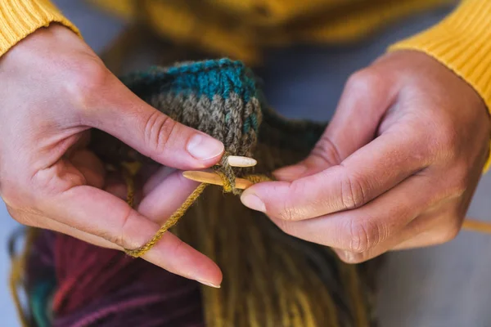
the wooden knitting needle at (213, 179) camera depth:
34 cm
